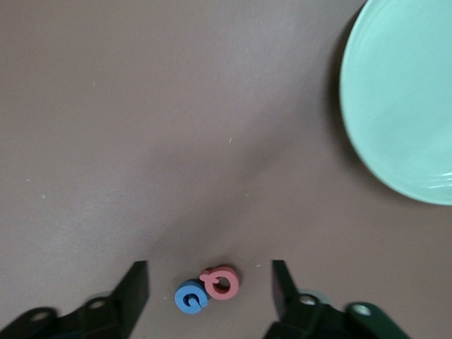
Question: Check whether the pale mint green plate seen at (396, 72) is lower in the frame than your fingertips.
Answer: no

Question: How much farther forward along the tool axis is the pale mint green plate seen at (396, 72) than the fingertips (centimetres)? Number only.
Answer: 7.3

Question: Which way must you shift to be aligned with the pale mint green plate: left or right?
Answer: right

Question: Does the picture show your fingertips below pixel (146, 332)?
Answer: no

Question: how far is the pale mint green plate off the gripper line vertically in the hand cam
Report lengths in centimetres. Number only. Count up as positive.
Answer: 13.3

